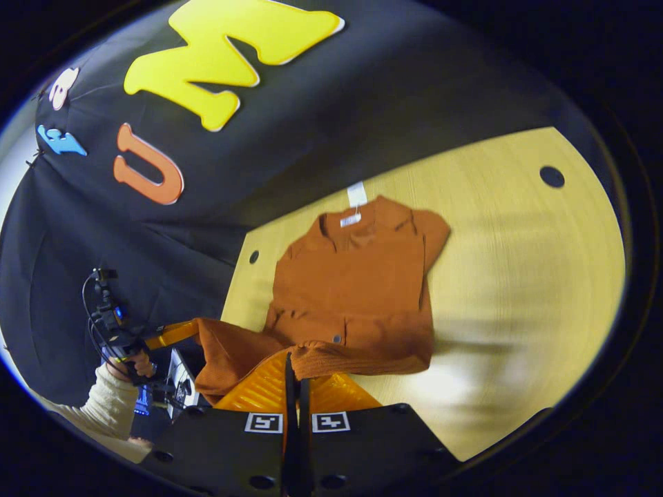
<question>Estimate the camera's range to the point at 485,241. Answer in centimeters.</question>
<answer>approx. 29.2 cm</answer>
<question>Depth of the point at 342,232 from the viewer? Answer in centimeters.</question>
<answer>approx. 50.4 cm</answer>
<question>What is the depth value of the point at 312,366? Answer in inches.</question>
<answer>approx. 4.2 in</answer>
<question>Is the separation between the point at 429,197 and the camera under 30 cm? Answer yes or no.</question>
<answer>no</answer>
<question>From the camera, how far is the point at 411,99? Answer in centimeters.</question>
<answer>approx. 27.8 cm</answer>
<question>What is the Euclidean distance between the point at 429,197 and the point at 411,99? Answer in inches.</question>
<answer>approx. 8.5 in</answer>
